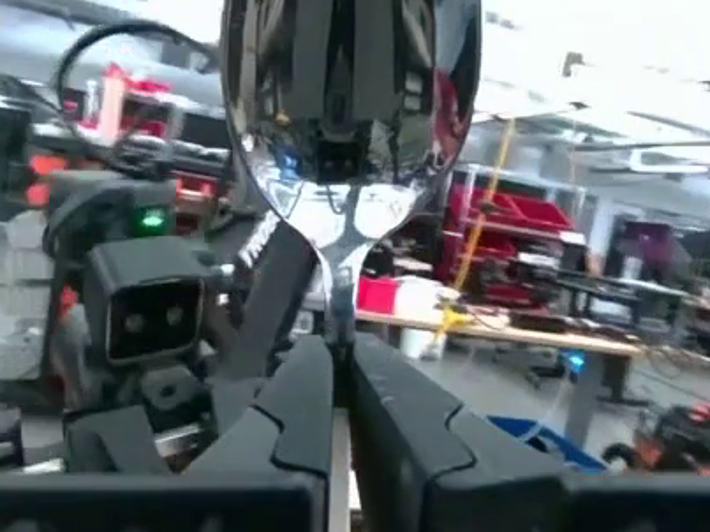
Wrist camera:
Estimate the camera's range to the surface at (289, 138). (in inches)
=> 4 in
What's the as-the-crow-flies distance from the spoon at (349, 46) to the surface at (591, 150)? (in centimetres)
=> 542 cm
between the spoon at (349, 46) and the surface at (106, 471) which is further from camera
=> the surface at (106, 471)
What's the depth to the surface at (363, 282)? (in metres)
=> 2.30 m
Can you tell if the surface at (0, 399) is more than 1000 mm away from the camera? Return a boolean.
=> true
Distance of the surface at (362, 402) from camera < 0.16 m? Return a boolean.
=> true
